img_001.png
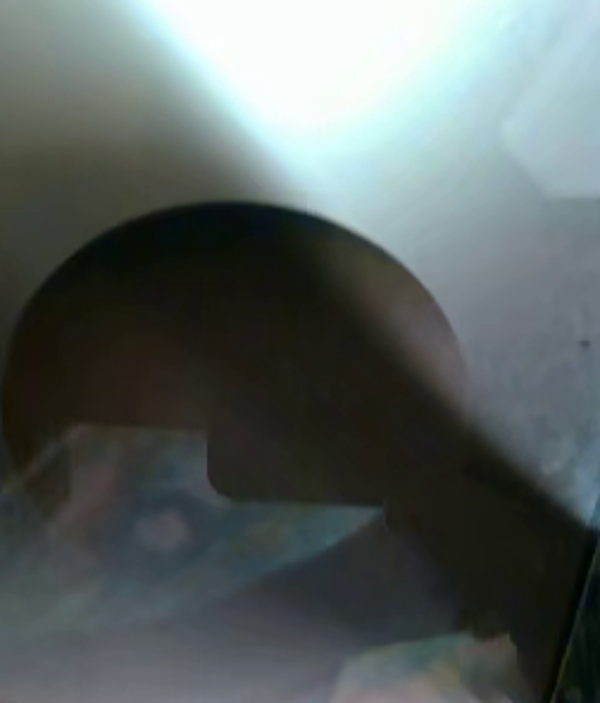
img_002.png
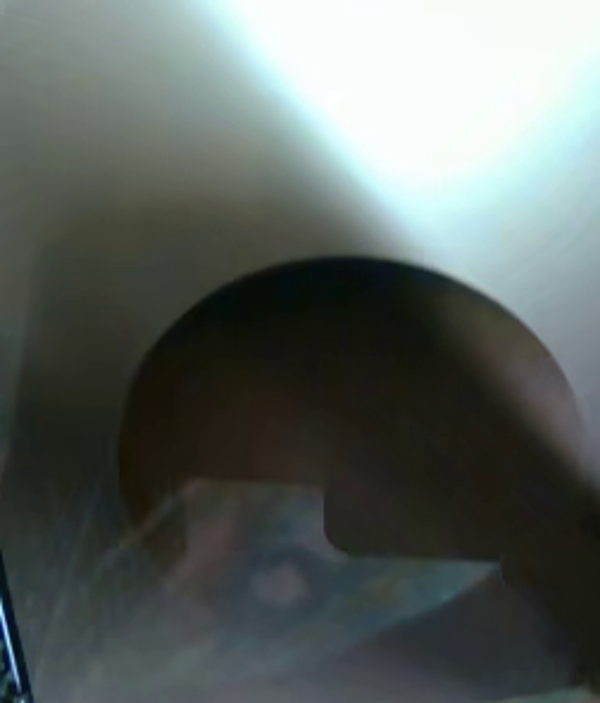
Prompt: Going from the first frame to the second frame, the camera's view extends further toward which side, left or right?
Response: left

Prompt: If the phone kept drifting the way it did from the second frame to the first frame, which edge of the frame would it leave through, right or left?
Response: left

